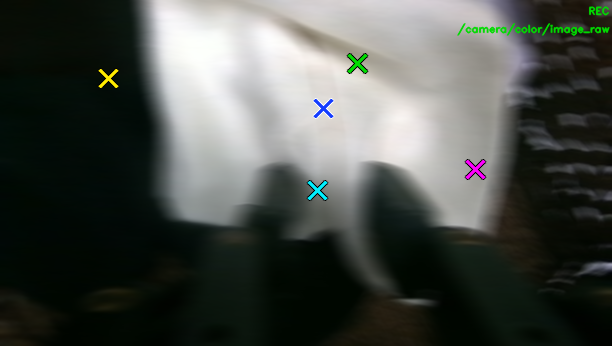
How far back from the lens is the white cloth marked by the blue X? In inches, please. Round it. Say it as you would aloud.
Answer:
four inches
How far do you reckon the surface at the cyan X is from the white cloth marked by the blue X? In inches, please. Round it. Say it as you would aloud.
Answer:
one inch
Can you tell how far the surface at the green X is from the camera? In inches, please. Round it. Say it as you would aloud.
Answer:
four inches
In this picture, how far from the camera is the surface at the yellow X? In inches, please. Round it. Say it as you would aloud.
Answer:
five inches
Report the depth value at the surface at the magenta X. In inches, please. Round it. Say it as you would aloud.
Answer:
five inches
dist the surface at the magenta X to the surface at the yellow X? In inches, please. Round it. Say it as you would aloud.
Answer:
six inches
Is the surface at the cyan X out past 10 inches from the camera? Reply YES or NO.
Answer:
NO
